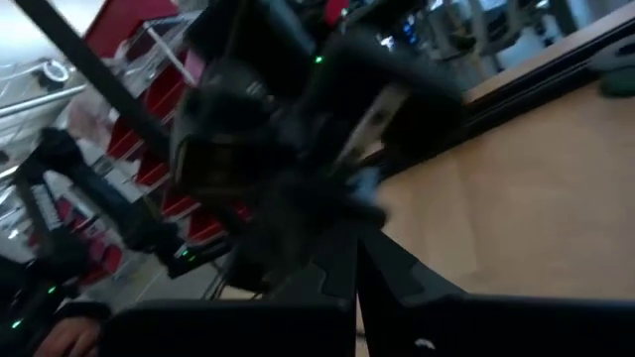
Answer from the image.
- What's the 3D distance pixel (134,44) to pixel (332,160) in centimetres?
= 238.7
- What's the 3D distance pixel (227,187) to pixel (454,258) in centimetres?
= 21.9
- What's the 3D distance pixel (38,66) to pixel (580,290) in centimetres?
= 459.6
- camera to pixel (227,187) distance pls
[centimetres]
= 16.6
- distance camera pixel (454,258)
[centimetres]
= 28.7
